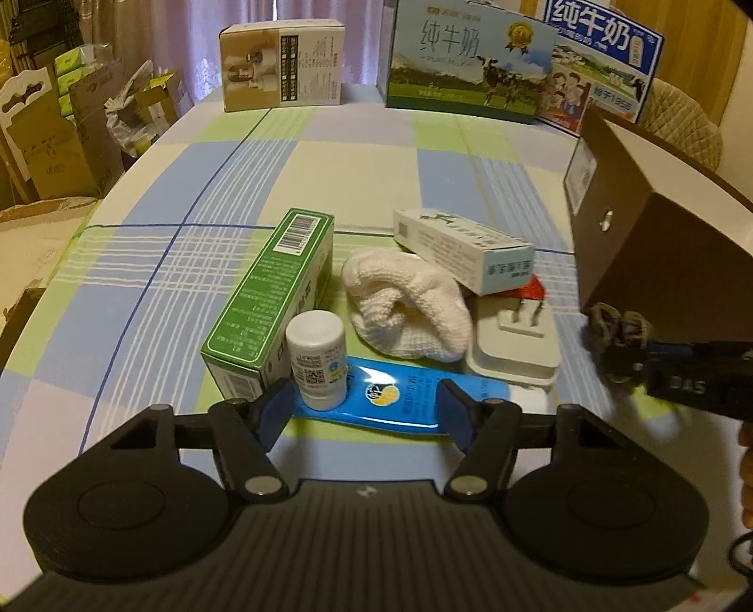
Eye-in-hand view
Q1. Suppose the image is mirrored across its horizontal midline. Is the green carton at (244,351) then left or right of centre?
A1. left

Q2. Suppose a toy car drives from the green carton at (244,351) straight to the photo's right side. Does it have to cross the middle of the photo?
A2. yes

